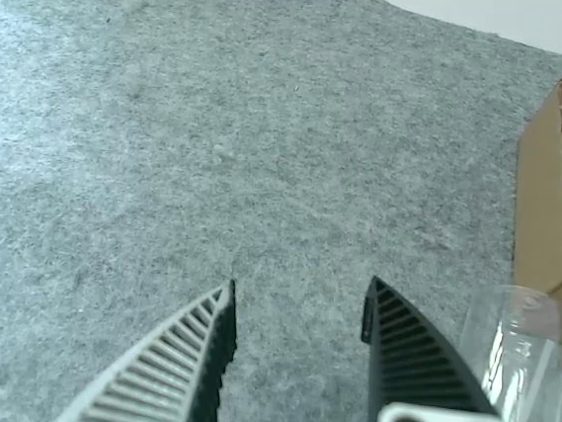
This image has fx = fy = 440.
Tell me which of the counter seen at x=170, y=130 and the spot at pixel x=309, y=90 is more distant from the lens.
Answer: The spot at pixel x=309, y=90
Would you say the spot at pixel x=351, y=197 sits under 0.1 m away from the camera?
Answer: No
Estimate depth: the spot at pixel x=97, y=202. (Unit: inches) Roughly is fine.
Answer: Approximately 9 in
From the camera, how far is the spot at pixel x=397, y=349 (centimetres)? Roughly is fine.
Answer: Approximately 10 cm
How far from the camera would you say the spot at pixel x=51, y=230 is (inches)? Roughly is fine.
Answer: Approximately 9 in
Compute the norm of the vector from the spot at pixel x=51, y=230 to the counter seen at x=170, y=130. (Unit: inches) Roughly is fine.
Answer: Approximately 4 in
